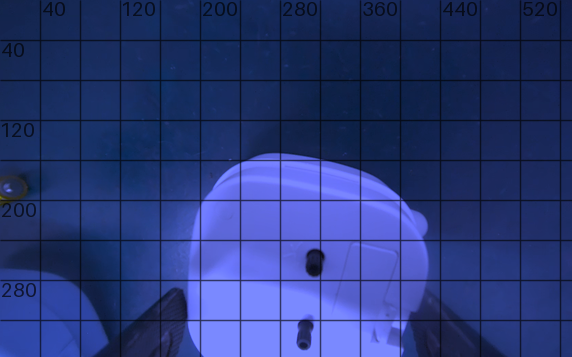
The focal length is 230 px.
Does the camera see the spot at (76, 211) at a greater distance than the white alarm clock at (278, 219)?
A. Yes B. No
A
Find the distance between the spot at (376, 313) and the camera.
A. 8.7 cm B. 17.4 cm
A
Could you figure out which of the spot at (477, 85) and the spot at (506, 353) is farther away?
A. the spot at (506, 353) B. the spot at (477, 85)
A
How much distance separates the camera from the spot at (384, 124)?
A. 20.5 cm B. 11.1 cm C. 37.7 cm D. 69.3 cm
B
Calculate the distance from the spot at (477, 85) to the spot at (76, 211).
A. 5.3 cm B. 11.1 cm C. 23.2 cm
C
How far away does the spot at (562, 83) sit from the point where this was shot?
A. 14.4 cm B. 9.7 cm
B
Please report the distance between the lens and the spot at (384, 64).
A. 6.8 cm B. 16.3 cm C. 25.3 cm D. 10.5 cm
D
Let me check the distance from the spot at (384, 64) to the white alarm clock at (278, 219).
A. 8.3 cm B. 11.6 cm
A
